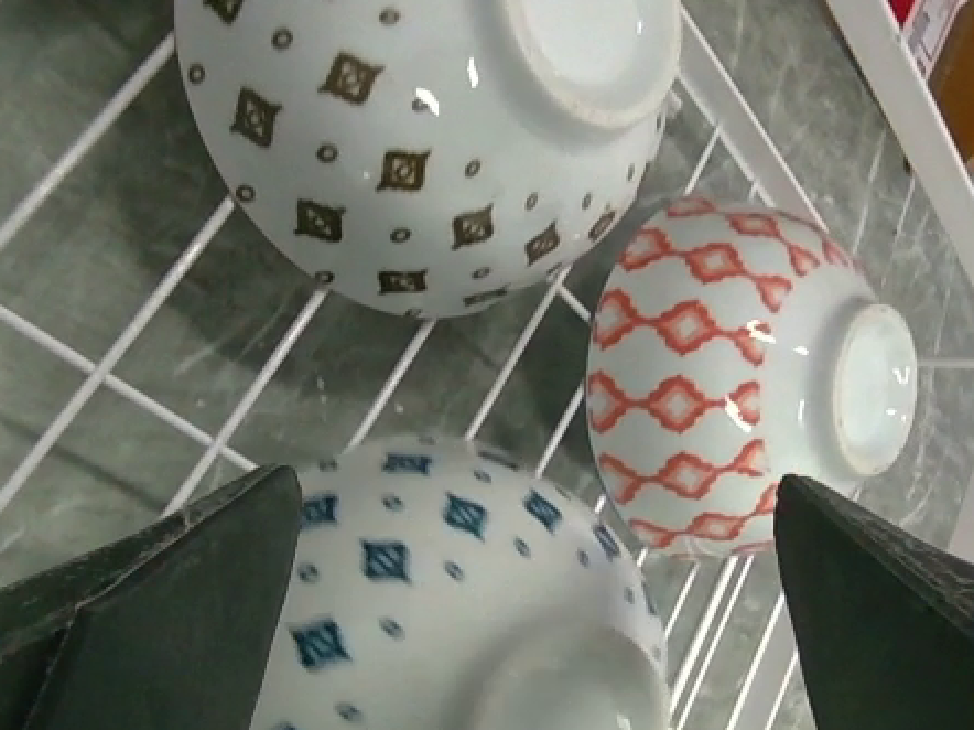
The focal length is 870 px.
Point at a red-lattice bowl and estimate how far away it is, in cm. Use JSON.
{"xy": [721, 376], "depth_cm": 22.3}
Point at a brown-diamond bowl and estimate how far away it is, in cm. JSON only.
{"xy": [393, 67], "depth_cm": 14.8}
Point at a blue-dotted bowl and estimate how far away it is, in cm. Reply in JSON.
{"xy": [446, 698], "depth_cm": 14.1}
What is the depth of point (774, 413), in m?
0.22
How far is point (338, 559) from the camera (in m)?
0.15
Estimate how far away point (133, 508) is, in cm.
20.8
